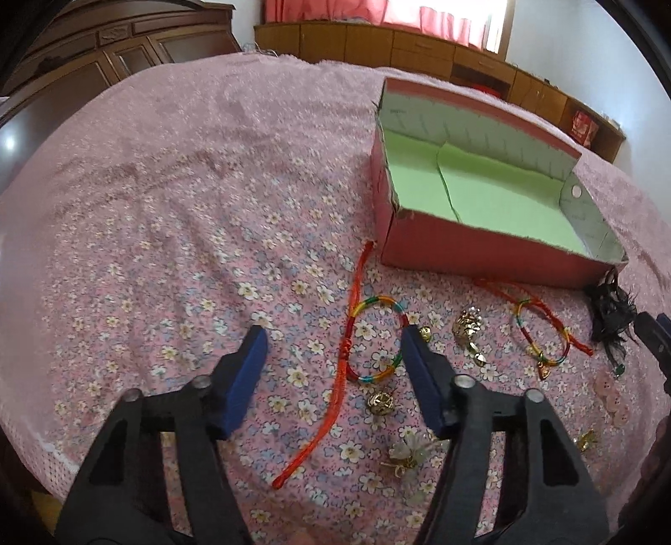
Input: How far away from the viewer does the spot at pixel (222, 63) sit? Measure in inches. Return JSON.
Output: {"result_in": 21.9}
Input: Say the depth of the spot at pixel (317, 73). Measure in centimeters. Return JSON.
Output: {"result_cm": 46.0}
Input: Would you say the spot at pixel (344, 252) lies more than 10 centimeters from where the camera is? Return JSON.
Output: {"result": true}
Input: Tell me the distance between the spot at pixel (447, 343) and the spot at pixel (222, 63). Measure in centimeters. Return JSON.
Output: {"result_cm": 89.4}
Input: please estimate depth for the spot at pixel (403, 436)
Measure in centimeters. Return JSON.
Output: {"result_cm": 10.7}
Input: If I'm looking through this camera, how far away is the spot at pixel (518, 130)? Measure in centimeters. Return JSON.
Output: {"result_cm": 20.1}
